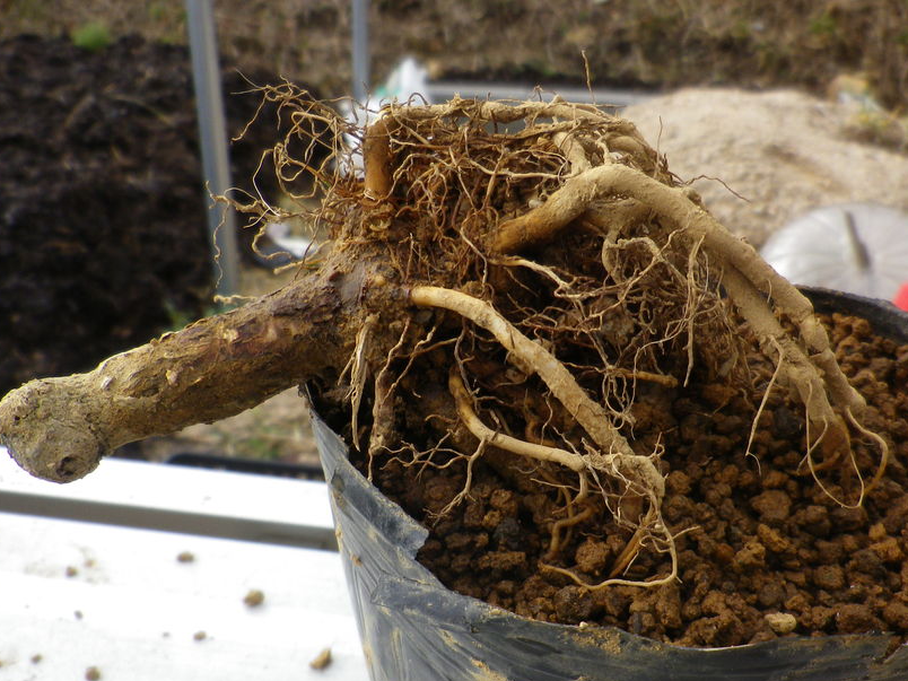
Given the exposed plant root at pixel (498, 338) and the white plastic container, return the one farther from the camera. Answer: The white plastic container is the more distant one.
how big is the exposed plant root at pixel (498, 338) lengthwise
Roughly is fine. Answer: My estimate is 21 cm.
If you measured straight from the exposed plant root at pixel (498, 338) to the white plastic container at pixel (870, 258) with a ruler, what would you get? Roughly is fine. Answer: My estimate is 48 cm.
